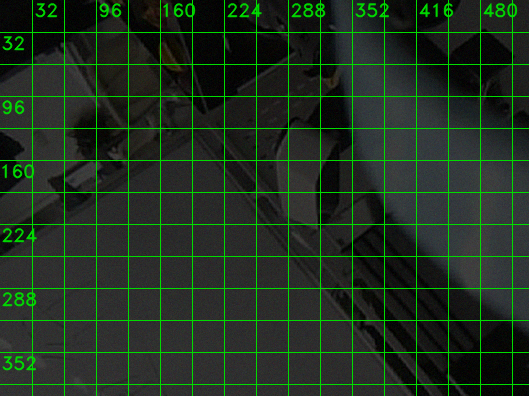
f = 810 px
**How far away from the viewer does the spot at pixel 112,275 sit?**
Approx. 2.16 m

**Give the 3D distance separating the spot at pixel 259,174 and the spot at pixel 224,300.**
Approx. 0.36 m

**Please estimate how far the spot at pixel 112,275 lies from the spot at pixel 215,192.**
Approx. 0.34 m

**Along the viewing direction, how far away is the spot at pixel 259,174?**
Approx. 2.21 m

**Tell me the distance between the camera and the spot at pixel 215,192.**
Approx. 2.21 m

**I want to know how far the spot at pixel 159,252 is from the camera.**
Approx. 2.16 m

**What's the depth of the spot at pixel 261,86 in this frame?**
Approx. 2.33 m

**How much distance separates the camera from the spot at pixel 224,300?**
Approx. 2.08 m

